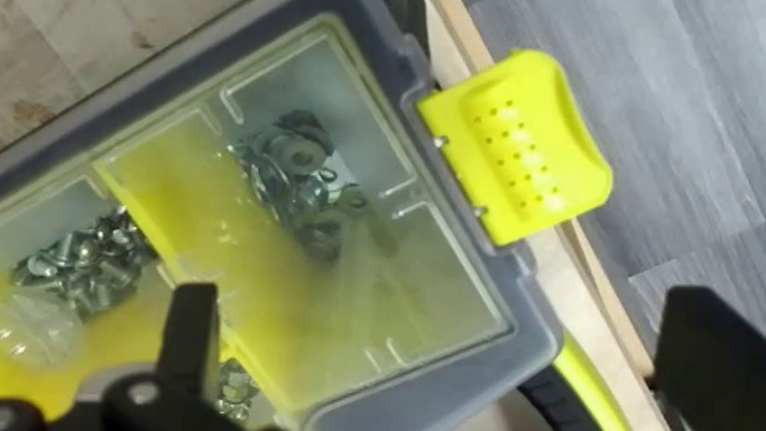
The physical width of the yellow latch at (518, 150) comes out to 3.4 cm.
The estimated distance from the handle at (580, 420) to the yellow latch at (518, 150) is 13.5 cm.
